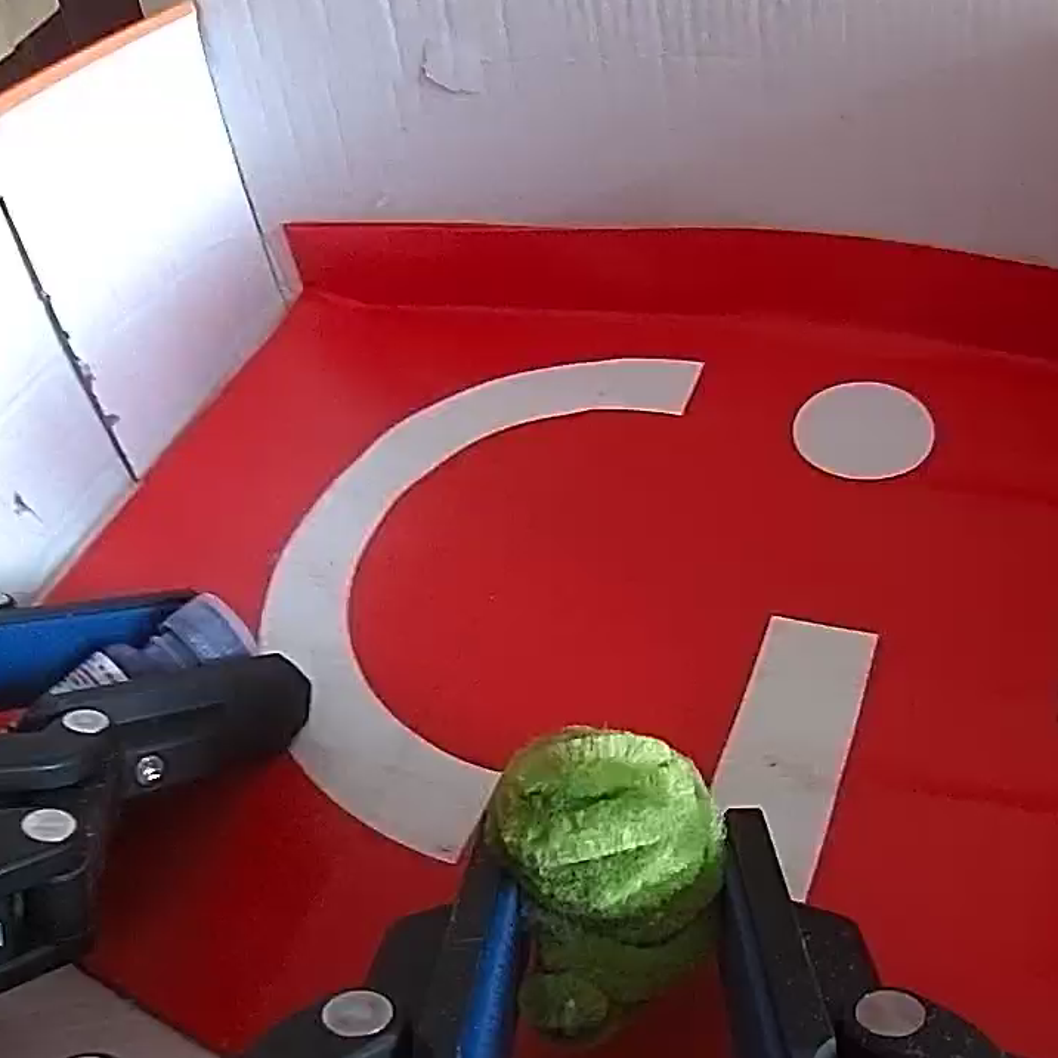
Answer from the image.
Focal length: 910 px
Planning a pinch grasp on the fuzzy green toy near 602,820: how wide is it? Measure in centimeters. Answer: 2.2cm.
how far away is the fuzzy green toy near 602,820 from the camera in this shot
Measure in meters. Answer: 0.096m.
